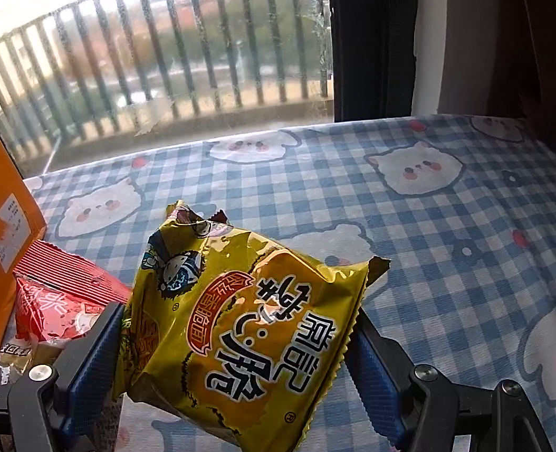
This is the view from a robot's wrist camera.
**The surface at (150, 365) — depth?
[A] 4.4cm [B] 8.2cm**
B

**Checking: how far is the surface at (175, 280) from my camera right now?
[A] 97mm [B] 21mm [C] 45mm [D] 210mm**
A

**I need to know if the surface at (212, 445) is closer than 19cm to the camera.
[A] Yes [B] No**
A

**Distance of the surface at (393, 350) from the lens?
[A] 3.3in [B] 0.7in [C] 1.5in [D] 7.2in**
A

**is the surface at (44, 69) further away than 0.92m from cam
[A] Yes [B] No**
B

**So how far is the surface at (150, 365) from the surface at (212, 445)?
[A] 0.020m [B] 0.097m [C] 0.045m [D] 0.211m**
B

